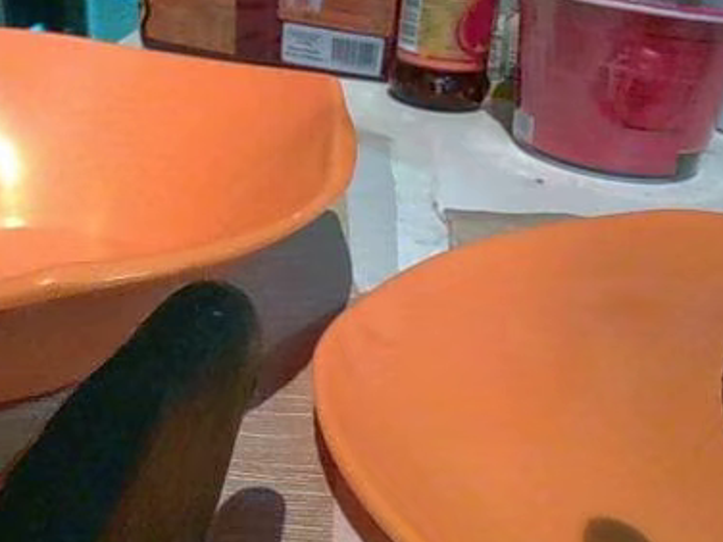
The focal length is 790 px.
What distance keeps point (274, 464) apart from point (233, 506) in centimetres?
1.5

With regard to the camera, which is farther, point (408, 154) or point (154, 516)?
point (408, 154)

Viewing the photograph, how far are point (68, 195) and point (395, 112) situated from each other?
0.777ft

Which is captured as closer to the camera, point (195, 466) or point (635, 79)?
point (195, 466)

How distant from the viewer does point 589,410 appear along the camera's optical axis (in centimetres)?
18.7

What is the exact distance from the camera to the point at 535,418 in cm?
18.3

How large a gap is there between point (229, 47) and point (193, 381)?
46.4cm

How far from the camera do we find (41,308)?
13.6 cm

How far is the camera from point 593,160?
1.249 feet

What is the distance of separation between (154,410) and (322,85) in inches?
7.22

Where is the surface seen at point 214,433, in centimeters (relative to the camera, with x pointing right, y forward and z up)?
(-1.6, 8.7, -1.8)

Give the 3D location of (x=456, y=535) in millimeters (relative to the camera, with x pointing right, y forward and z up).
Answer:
(18, 141, -49)

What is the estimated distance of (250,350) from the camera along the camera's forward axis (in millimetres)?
100

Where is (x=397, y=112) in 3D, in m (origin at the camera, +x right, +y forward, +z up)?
(0.022, 0.454, 0.092)

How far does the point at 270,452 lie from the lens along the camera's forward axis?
178 mm

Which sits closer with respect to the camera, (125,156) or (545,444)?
(545,444)

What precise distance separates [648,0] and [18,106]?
0.891 feet

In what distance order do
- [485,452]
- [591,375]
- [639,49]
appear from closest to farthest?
[485,452]
[591,375]
[639,49]

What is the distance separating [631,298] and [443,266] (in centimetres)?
6.2

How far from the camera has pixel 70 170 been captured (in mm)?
259

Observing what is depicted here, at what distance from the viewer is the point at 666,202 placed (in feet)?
1.189

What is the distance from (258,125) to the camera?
0.797ft

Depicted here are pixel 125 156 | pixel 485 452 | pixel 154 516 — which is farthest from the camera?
pixel 125 156
